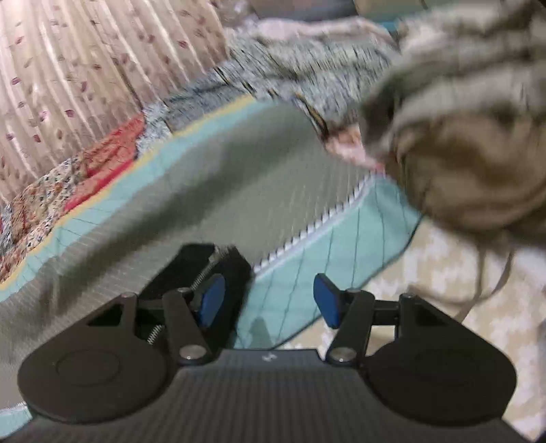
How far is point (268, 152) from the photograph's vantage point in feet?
1.153

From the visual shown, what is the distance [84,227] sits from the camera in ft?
1.028

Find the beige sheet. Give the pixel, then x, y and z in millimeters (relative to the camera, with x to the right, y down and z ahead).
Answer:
[427, 290], at (104, 50, 135)

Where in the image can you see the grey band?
(222, 191)

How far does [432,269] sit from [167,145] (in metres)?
0.375

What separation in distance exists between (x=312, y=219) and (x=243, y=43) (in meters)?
0.716

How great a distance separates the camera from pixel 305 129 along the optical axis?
358 millimetres

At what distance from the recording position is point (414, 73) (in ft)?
0.483

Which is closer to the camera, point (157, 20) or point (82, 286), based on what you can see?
point (82, 286)

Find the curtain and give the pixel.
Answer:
[85,61]

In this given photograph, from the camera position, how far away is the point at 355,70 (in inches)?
14.06

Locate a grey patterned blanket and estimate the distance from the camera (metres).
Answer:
[290,68], 0.456 metres

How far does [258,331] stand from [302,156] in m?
0.234

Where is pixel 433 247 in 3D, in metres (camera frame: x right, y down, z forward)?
(0.120, 0.024, 0.154)

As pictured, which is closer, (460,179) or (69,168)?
(460,179)

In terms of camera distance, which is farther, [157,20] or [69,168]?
[157,20]

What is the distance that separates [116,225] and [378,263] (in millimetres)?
330

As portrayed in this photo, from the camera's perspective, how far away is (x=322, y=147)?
0.327m

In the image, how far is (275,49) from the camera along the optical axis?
0.511 metres

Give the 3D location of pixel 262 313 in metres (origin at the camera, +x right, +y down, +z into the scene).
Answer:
(-0.004, 0.075, 0.180)

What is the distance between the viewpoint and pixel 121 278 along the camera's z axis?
28.1 cm
